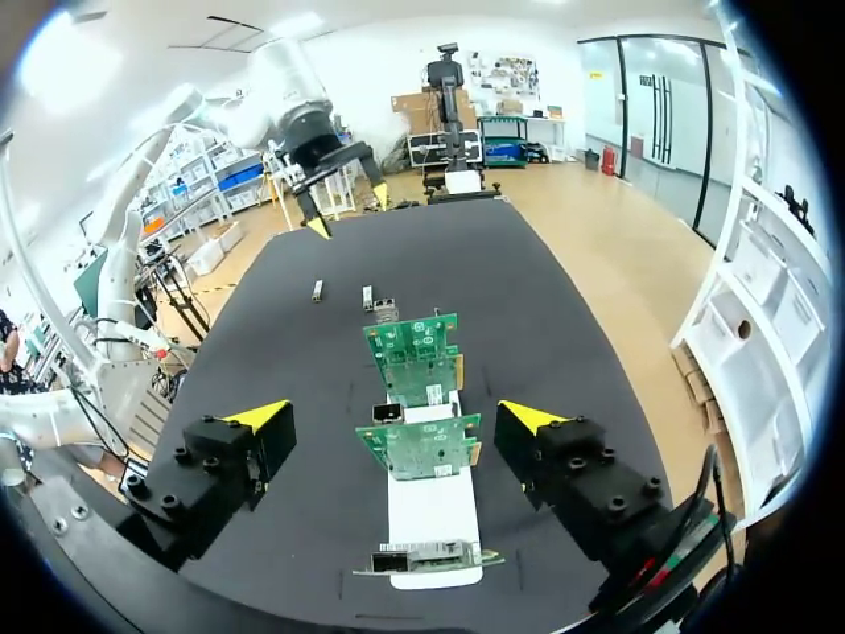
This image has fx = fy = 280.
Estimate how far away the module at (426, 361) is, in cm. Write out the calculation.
True size ≈ 6.5 cm
Endpoints: (379, 368), (460, 357)
Size in pixels = √((460 − 379)² + (368 − 357)²) = 82 px
Depth = focal length × true size / size in pixels = 280 × 6.5 / 82 = 22.2 cm
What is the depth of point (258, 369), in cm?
37.1
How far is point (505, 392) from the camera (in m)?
0.29
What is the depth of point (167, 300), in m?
2.29
